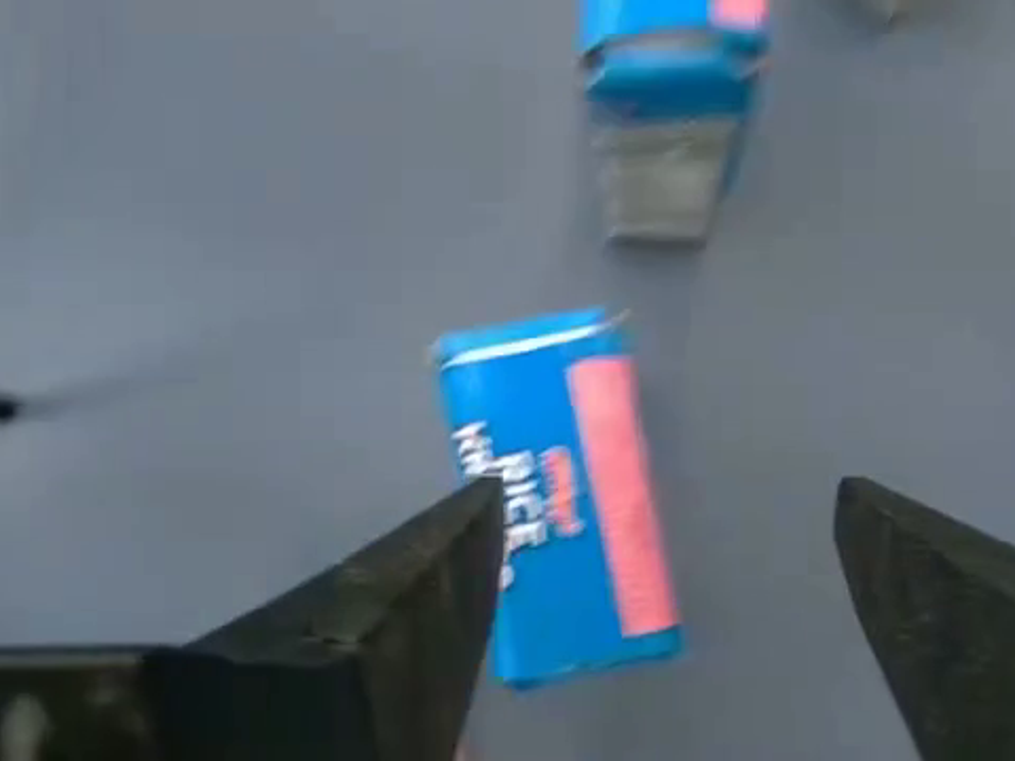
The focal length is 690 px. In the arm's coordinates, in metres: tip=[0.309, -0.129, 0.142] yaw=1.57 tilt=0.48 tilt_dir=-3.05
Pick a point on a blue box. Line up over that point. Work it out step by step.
Blue box: pixel (536, 373)
Where the gripper would land: (660, 488)
Error right in the picture ≈ -0.027 m
Error up in the picture ≈ 0.026 m
Picture right, in the arm's axes = (cos(yaw), sin(yaw)) = (cos(1.57), sin(1.57)) = (0.001, 1.000)
Picture up, in the arm's axes = (-sin(yaw), cos(yaw)) = (-1.000, 0.001)
Move = error right * picture right + error up * picture up = -0.027 * (0.001, 1.000) + 0.026 * (-1.000, 0.001) = (-0.026, -0.027) m
Target = tip + move = (0.309, -0.129) + (-0.026, -0.027) = (0.283, -0.156) m
Length of the move = sqrt((-0.026)^2 + (-0.027)^2) = 0.037 m
Lined up to begin with (within 0.02 m)? 0.037 >= 0.02, so no
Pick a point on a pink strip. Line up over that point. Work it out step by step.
Pink strip: pixel (601, 383)
Where the gripper would land: (660, 488)
Error right in the picture ≈ -0.013 m
Error up in the picture ≈ 0.024 m
Picture right, in the arm's axes = (cos(yaw), sin(yaw)) = (cos(1.57), sin(1.57)) = (0.001, 1.000)
Picture up, in the arm's axes = (-sin(yaw), cos(yaw)) = (-1.000, 0.001)
Move = error right * picture right + error up * picture up = -0.013 * (0.001, 1.000) + 0.024 * (-1.000, 0.001) = (-0.024, -0.013) m
Target = tip + move = (0.309, -0.129) + (-0.024, -0.013) = (0.285, -0.142) m
Length of the move = sqrt((-0.024)^2 + (-0.013)^2) = 0.027 m
Lined up to begin with (within 0.02 m)? 0.027 >= 0.02, so no
